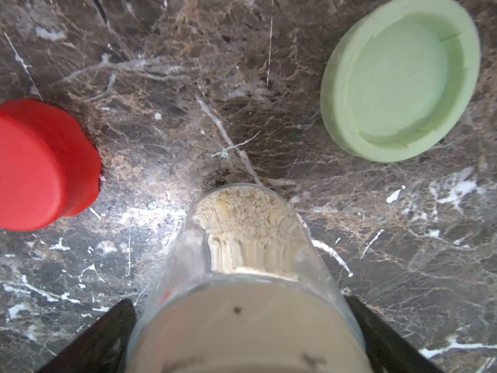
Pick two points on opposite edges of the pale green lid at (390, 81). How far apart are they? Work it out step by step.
Real span ≈ 8.2 cm
Edges: (322, 81), (477, 81)
Span in the image = 477 − 322 = 155 px
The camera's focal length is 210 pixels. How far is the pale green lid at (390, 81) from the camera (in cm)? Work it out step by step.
Depth = focal length × real span ÷ span in the image = 210 × 8.2 ÷ 155 = 11.1 cm
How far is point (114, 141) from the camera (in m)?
0.138
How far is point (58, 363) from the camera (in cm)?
6.3
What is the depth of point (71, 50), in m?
0.121
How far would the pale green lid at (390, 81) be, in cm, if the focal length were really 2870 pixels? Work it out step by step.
Depth = focal length × real span ÷ span in the image = 2870 × 8.2 ÷ 155 = 151.8 cm
